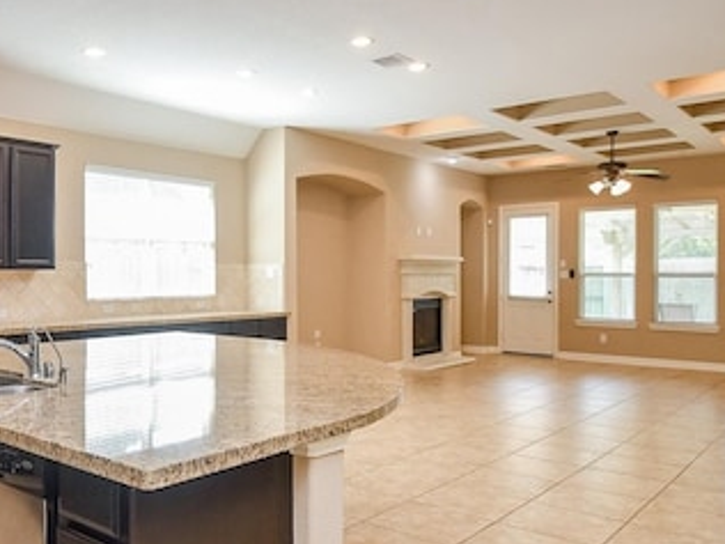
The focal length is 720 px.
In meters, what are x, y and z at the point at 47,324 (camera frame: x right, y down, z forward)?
(-2.52, 0.42, 5.41)

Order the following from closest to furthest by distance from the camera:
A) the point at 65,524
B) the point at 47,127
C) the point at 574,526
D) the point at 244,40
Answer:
the point at 65,524 < the point at 574,526 < the point at 244,40 < the point at 47,127

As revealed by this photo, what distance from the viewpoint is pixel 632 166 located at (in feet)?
34.8

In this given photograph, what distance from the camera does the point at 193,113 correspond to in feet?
21.7

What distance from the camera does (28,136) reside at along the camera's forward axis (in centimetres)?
552

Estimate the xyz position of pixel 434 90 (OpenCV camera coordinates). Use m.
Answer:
(0.56, -1.50, 6.15)

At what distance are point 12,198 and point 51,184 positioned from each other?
0.38 m

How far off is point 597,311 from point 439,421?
5.29m

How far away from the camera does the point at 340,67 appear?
536 centimetres

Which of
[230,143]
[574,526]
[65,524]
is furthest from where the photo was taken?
[230,143]

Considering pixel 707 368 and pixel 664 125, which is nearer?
pixel 664 125

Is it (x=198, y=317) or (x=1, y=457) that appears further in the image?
(x=198, y=317)

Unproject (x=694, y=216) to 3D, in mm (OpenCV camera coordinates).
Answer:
(4139, -708, 10131)

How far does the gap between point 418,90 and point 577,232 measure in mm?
5437

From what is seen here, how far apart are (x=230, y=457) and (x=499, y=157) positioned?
9.01m

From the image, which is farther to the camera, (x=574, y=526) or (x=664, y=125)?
(x=664, y=125)

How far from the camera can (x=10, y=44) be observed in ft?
14.6

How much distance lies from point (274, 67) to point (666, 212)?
22.4ft

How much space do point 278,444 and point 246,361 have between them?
1.36 m

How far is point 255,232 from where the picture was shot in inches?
301

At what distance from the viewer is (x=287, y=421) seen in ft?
6.10

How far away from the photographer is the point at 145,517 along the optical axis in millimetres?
1559

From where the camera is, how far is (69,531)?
165cm
